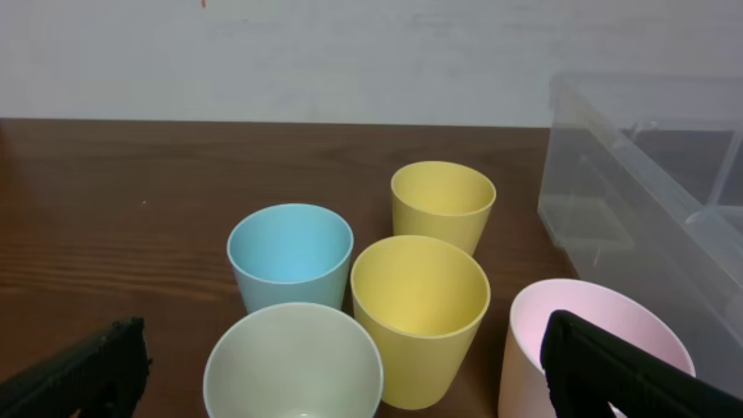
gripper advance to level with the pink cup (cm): 10.7
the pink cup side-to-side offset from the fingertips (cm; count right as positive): 13.1
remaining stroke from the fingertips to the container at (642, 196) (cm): 13.0
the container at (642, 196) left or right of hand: right
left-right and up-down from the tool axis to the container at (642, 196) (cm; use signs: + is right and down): 16.8, 3.0
